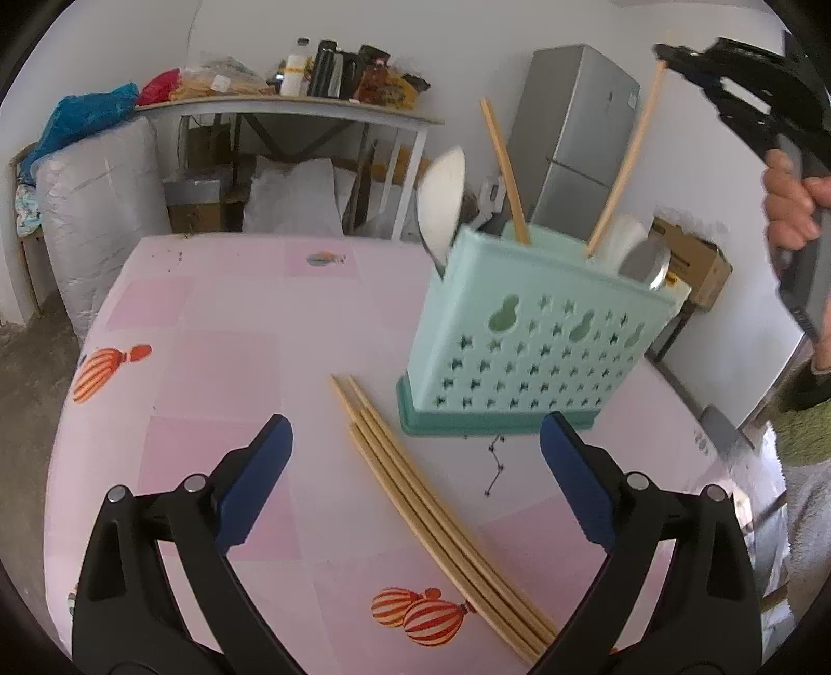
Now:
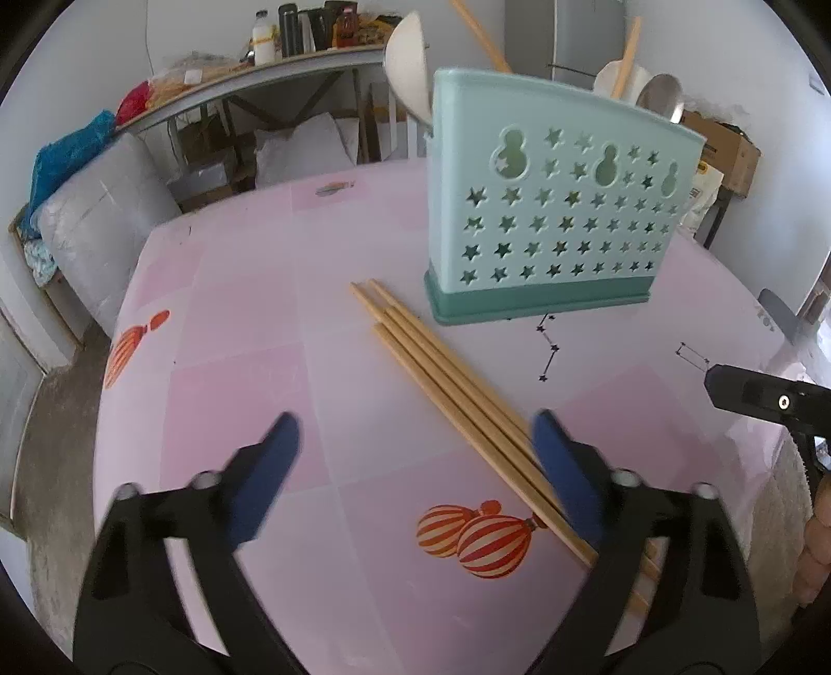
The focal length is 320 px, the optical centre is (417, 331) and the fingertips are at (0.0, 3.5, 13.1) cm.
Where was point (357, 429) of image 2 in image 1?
[327, 517]
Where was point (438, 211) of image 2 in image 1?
[428, 341]
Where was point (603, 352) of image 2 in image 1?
[541, 475]
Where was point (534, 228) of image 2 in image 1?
[506, 371]
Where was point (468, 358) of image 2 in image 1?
[426, 468]
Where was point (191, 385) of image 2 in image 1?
[167, 438]
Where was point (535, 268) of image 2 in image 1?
[498, 400]
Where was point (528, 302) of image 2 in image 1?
[486, 425]
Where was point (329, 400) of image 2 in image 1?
[303, 485]
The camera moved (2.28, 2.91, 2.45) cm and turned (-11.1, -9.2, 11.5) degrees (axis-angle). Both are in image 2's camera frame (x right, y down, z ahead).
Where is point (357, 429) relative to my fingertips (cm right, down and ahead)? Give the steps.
Match in image 1: (327, 517)
Lens distortion: too large to triangulate
Depth ~ 14.6 cm
Right of the camera ~ -2.9 cm
Down from the camera ~ 4.7 cm
Offset = (right, down, depth) - fingertips = (-2.9, 4.7, 14.6) - (0.0, 3.5, 13.1) = (-2.9, 1.2, 1.5) cm
If I closed now, would that point be between the fingertips? maybe
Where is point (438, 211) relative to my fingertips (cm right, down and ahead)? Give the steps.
Match in image 1: (428, 341)
Lens distortion: too large to triangulate
Depth ~ 15.9 cm
Right of the camera ~ 1.1 cm
Down from the camera ~ -6.2 cm
Offset = (right, down, depth) - fingertips = (1.1, -6.2, 15.9) - (0.0, 3.5, 13.1) = (1.1, -9.7, 2.8) cm
If I closed now, would that point be between the fingertips? no
